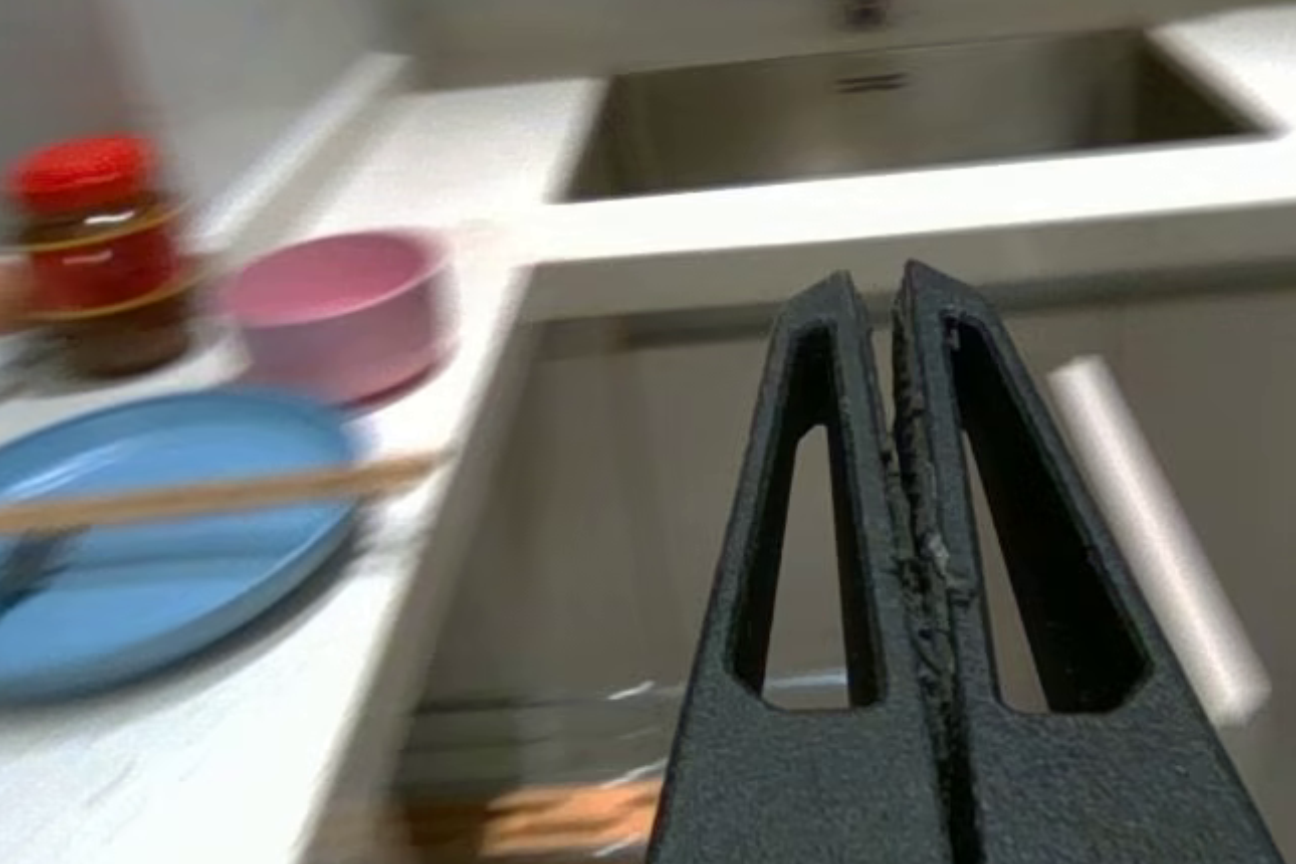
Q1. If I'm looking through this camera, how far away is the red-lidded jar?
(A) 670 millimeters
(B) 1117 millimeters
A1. A

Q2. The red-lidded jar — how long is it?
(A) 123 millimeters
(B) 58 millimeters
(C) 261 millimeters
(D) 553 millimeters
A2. A

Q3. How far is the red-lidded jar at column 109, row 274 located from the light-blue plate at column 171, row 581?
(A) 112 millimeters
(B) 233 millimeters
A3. B

